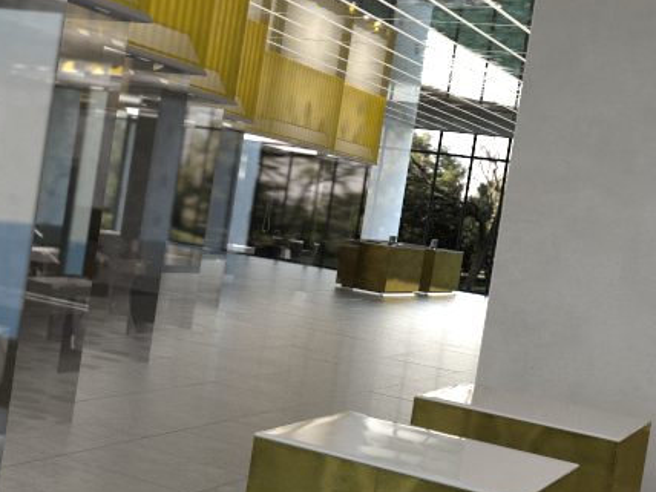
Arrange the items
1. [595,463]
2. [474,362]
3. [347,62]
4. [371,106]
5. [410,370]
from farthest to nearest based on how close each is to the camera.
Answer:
1. [371,106]
2. [347,62]
3. [474,362]
4. [410,370]
5. [595,463]

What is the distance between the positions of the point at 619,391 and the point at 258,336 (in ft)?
37.9

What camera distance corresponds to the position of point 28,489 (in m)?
9.53

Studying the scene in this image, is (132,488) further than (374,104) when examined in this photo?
No

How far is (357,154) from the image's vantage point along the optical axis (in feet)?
133

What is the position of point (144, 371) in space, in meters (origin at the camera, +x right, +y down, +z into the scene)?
(-2.24, 1.60, 16.73)

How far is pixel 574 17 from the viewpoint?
1276cm

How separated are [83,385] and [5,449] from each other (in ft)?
13.4

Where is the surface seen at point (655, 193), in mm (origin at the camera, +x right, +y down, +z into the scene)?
(2593, -455, 12539)

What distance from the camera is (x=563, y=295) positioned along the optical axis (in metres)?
12.7

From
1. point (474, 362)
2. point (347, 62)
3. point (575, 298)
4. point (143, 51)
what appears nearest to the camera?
point (575, 298)

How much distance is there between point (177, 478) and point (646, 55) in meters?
5.42

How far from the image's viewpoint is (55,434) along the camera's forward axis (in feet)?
38.5

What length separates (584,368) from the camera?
12682 millimetres

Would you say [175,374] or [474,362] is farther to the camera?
[474,362]

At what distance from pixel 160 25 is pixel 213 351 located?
5886 millimetres

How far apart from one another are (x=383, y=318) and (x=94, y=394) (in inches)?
750

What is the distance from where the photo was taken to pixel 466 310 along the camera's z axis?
41.5 metres

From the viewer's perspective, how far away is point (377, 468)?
6.91 m

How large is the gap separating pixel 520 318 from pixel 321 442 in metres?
5.88

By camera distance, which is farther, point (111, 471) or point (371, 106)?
point (371, 106)

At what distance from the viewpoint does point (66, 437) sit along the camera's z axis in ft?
38.4

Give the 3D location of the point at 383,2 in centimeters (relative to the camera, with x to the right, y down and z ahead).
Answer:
(87, -409, 2333)
